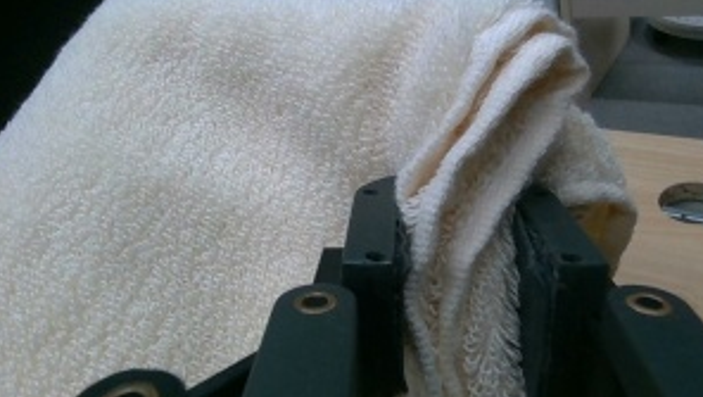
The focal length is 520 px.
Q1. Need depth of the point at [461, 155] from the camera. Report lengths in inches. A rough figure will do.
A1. 3 inches

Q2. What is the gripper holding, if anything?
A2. A cream-colored towel.

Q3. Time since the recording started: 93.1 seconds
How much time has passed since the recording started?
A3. 93.1 seconds have passed since the recording started.

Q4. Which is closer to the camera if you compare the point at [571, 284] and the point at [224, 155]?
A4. The point at [571, 284]

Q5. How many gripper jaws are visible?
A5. Two jaws.

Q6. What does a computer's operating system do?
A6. It manages the computer's hardware and lets other programs run on it.

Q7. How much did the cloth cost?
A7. Can't tell from the photo.

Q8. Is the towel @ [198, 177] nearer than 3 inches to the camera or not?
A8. No

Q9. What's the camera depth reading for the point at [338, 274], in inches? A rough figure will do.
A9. 3 inches

